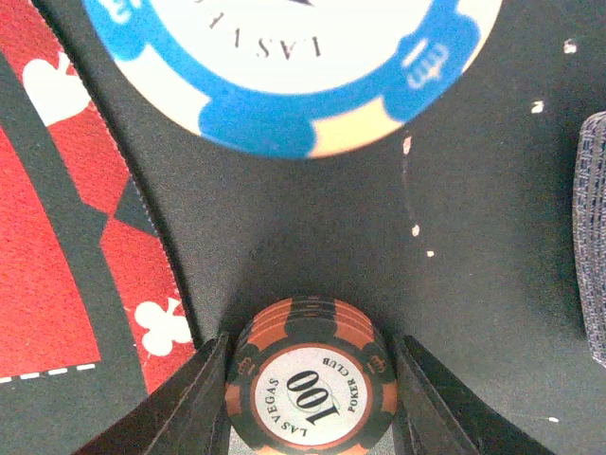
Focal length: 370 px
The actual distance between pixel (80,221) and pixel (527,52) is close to eleven centimetres.
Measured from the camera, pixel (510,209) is nine centimetres away.
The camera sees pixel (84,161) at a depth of eight centimetres.
